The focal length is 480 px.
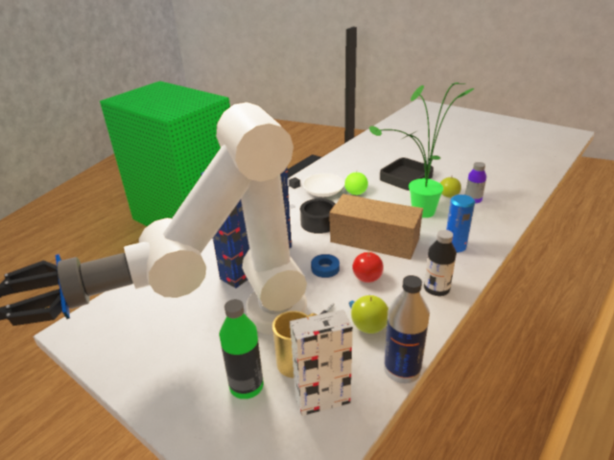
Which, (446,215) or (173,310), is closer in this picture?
(173,310)

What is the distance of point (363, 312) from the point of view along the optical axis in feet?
2.978

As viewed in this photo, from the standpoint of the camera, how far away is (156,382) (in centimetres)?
85.8

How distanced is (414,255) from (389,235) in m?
0.085

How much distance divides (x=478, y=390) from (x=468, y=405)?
8.6 centimetres

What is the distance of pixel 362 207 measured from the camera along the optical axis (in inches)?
45.84

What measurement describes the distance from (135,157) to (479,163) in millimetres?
1879

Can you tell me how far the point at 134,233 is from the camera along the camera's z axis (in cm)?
280.5

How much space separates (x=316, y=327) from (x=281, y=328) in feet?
0.563

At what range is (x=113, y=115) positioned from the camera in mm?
2489

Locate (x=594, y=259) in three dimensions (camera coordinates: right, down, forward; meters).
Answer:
(1.449, 0.148, 2.470)

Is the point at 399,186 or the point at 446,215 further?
the point at 399,186

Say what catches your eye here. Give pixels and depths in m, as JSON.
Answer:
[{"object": "bowl", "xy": [323, 184], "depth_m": 1.444}, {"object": "can", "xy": [460, 220], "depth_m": 1.096}, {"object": "bottle", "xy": [241, 352], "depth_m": 0.759}]

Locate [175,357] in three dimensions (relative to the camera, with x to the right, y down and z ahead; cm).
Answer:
(-25.2, 24.4, 90.5)

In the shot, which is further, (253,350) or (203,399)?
(203,399)

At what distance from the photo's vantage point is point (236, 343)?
75.0 centimetres

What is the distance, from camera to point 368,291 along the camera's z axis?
1045 millimetres

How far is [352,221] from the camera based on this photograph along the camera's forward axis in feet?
3.742
